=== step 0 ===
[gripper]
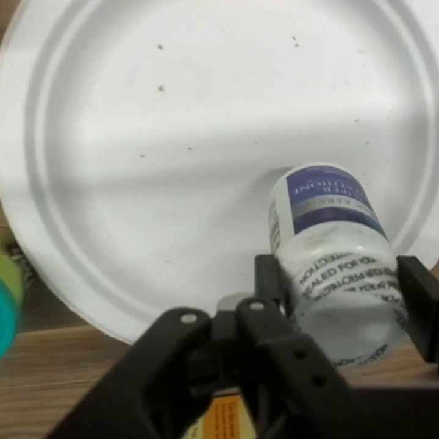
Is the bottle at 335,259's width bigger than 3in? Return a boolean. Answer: false
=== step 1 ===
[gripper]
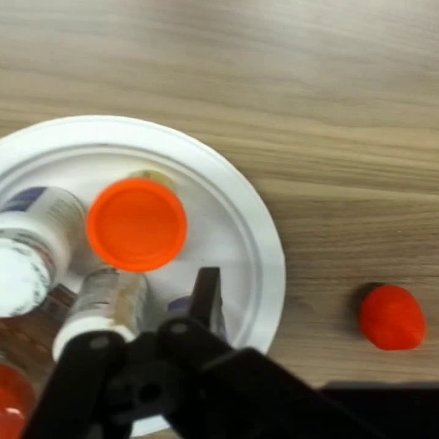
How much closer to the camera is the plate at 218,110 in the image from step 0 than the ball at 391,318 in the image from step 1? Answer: 3.2in
